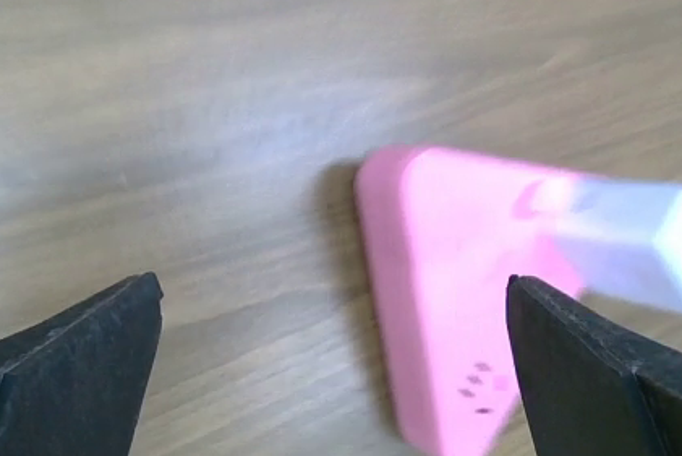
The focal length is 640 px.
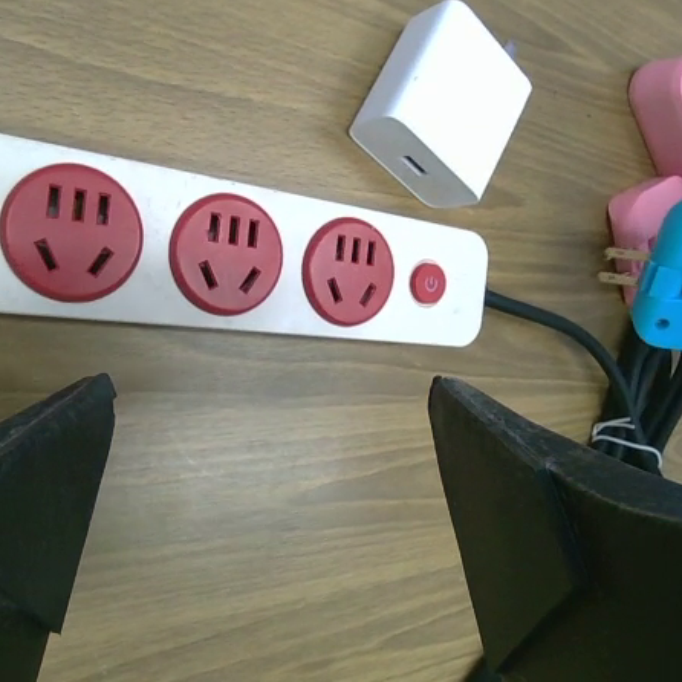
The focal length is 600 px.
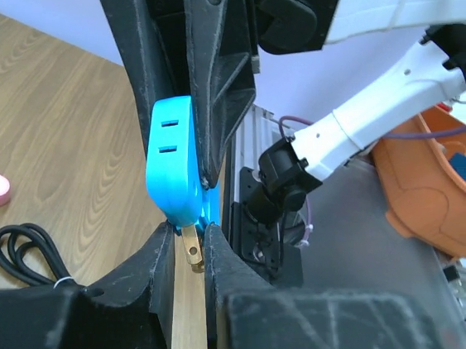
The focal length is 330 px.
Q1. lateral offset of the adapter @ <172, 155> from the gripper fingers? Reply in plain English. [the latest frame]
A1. Maybe 0.6 centimeters to the left.

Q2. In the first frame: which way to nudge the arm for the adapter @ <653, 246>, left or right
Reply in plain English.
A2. My answer: right.

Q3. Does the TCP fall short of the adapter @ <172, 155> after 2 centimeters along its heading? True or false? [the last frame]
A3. false

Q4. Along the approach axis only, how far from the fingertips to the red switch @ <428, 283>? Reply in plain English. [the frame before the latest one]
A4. 6.8 centimeters more.

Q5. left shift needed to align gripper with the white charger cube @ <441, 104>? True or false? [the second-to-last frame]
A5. false

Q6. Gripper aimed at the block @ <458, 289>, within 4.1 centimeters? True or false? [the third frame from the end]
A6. false

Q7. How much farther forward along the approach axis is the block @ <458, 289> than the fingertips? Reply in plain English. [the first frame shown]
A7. The block @ <458, 289> is 5.2 centimeters ahead.

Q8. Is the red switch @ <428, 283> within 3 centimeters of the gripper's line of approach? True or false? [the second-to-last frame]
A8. false

